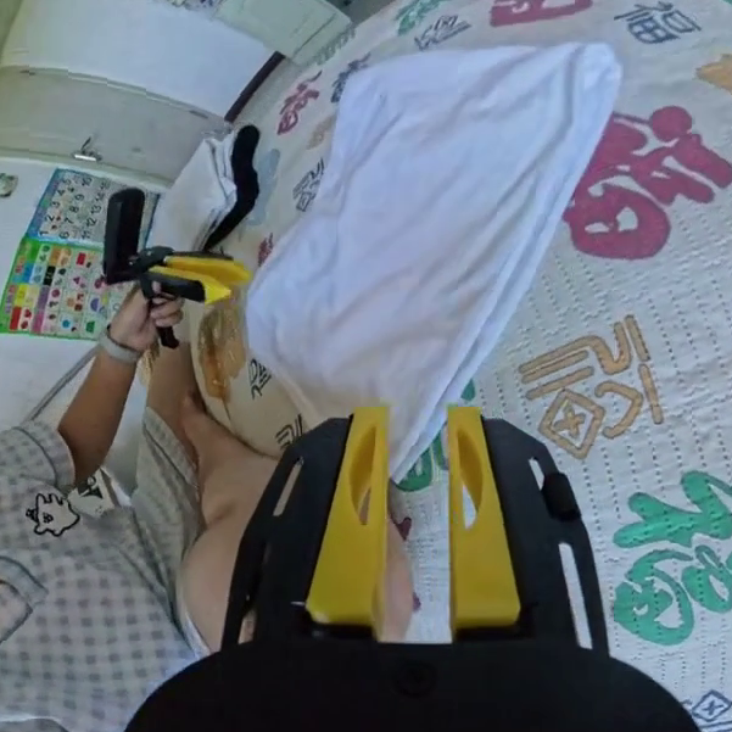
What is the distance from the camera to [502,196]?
202 millimetres

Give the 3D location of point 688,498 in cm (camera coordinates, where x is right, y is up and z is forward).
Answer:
(15.3, -5.9, 10.7)

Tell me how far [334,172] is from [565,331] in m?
0.285

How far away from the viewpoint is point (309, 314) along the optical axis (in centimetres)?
31.8

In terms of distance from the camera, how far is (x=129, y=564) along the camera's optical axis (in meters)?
0.298

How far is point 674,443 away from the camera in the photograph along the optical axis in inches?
4.63

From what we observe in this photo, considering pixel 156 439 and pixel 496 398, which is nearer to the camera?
pixel 496 398

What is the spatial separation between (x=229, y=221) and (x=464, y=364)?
1.611 ft

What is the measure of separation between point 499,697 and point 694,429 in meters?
0.160

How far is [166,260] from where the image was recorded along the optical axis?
0.371m

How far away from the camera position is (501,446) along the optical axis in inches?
3.52

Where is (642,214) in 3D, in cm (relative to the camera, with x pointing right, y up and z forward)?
(14.6, 8.9, 13.9)

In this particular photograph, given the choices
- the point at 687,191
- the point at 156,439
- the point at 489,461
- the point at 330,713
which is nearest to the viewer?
the point at 330,713

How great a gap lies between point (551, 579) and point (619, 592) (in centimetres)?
13.6

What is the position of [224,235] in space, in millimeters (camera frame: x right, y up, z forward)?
(-248, 228, 560)

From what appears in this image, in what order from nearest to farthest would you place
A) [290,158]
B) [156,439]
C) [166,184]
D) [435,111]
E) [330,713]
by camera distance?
[330,713] → [435,111] → [290,158] → [156,439] → [166,184]

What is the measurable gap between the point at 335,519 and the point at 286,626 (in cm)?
2.7

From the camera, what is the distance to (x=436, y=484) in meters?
0.212

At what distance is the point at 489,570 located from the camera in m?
0.058

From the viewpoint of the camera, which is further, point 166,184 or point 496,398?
point 166,184

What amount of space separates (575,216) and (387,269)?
140mm

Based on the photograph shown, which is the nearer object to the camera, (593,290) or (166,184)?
(593,290)

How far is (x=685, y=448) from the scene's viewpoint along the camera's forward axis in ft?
0.372
